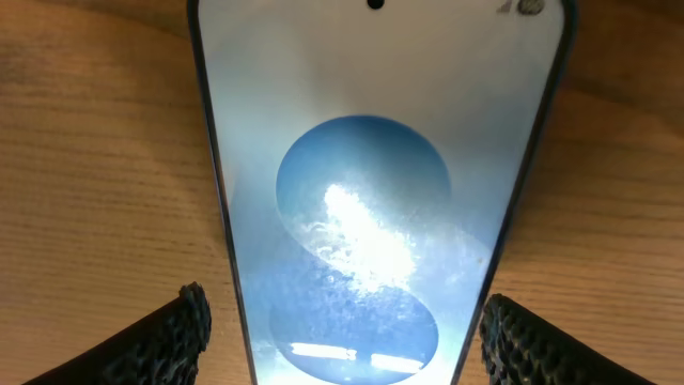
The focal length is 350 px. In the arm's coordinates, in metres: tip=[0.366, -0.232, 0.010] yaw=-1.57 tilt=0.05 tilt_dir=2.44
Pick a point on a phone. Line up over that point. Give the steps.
Phone: at (376, 97)
Where the gripper would land: (341, 300)
Offset right in the image ≈ 0.007 m
Offset up in the image ≈ 0.057 m
Image right, in the arm's axes = (cos(yaw), sin(yaw)) = (cos(-1.57), sin(-1.57)) = (0.001, -1.000)
Image up, in the arm's axes = (-sin(yaw), cos(yaw)) = (1.000, 0.001)
Move = offset right · image right + offset up · image up = 0.007 · (0.001, -1.000) + 0.057 · (1.000, 0.001) = (0.057, -0.007) m
Target = tip + move = (0.366, -0.232) + (0.057, -0.007) = (0.423, -0.239) m
Distance to move = √(0.057² + (-0.007)²) = 0.057 m
Lined up before the move (within 0.02 m)? 0.057 ≥ 0.02, so no
